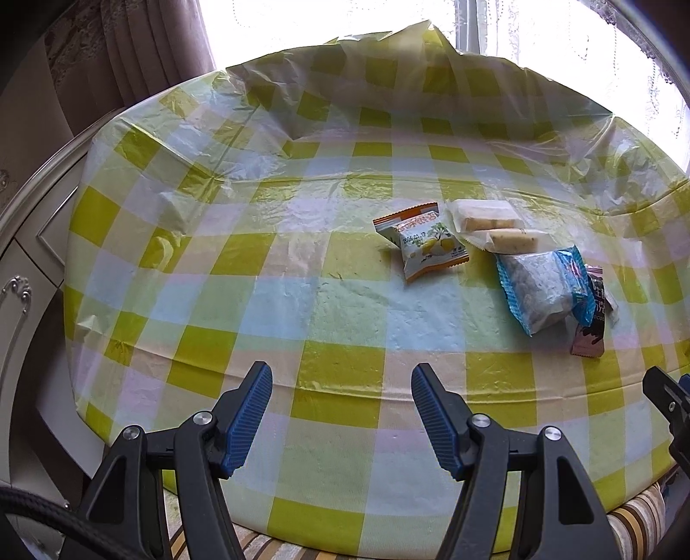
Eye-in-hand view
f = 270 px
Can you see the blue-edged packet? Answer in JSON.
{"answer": true}
